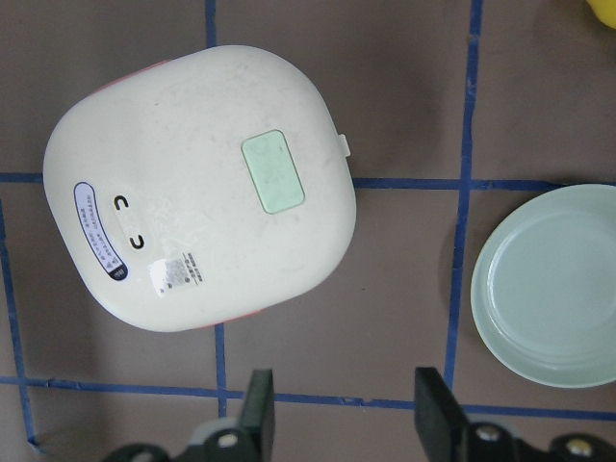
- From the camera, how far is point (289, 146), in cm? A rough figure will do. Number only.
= 26
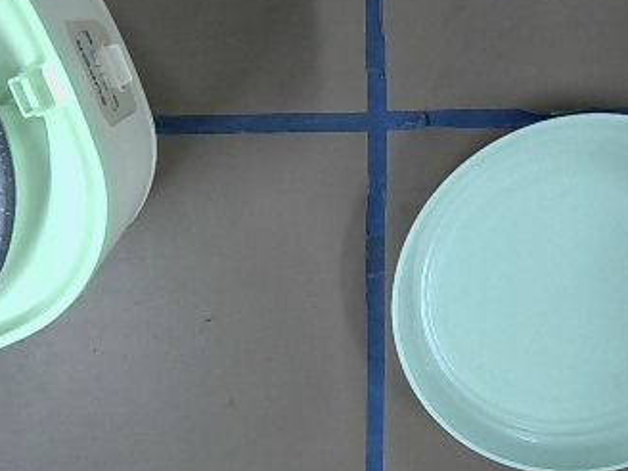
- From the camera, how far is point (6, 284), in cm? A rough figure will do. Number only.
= 32
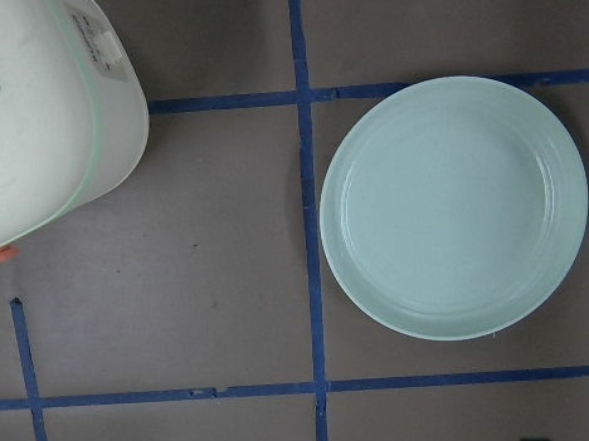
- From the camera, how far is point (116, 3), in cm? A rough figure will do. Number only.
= 43
